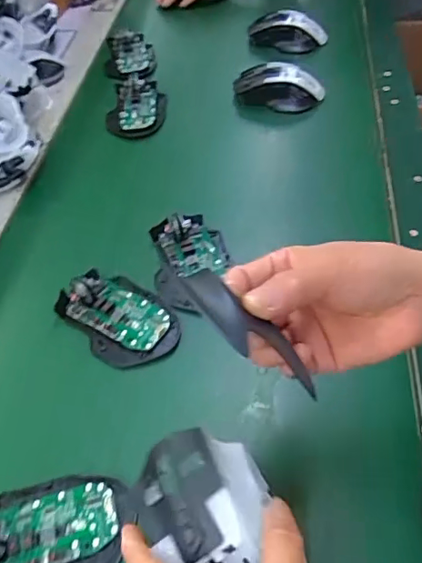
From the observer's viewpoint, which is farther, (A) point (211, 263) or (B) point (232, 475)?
(A) point (211, 263)

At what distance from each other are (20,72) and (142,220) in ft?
0.82

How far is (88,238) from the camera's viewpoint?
68.2cm

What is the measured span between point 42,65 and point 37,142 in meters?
0.21

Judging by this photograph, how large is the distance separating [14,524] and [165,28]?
0.80 m

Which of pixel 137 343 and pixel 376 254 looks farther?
pixel 137 343

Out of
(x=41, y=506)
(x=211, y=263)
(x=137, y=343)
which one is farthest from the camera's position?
(x=211, y=263)

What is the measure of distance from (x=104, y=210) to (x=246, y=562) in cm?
49.0

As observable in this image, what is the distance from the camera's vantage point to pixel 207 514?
0.868ft

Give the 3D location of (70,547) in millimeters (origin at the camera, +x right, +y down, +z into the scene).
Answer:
(-92, 174, 342)

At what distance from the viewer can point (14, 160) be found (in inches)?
22.61

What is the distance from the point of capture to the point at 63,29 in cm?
85.9

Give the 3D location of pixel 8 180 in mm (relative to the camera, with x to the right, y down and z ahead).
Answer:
(-224, -113, 580)

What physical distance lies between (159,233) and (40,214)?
0.769ft

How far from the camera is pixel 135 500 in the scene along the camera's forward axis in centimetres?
36.0

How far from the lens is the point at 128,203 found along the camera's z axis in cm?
64.9

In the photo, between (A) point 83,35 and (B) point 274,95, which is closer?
(B) point 274,95

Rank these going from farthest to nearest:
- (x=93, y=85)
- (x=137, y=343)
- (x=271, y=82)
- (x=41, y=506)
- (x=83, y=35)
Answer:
(x=83, y=35) → (x=93, y=85) → (x=271, y=82) → (x=137, y=343) → (x=41, y=506)

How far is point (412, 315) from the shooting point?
27.9 centimetres

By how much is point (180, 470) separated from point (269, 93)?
498mm

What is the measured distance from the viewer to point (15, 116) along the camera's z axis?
0.58 m

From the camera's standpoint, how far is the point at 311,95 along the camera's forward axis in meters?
0.64

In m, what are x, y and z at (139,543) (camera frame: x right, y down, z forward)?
(-0.038, 0.139, 0.276)
